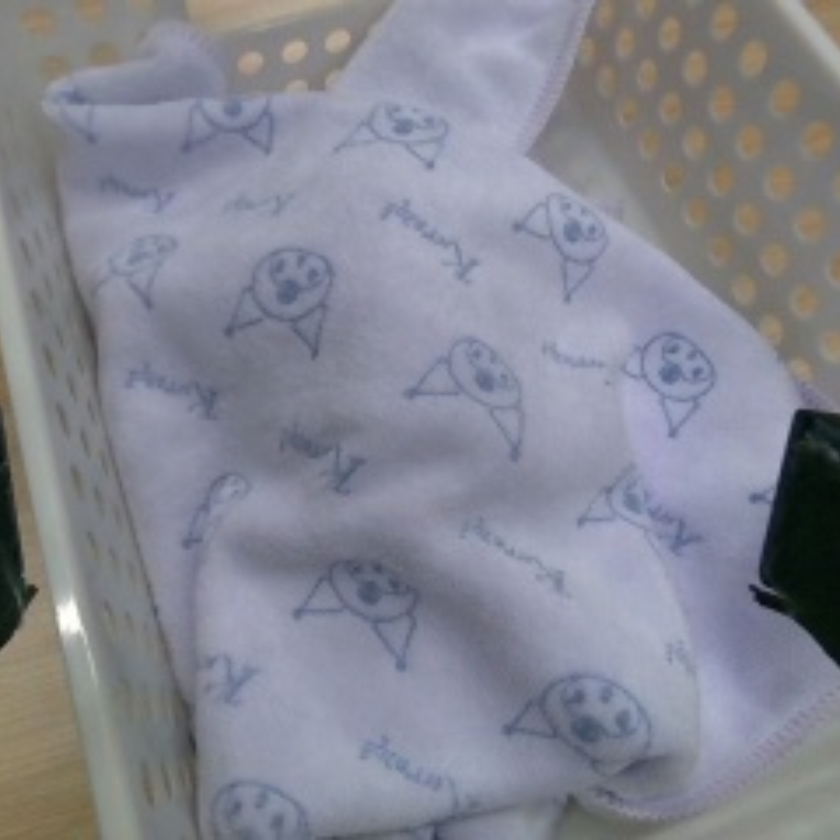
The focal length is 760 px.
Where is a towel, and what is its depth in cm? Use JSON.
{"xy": [449, 411], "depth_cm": 16.3}
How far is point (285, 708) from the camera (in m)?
0.160
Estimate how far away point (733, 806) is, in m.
0.193
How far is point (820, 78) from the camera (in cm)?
18.9
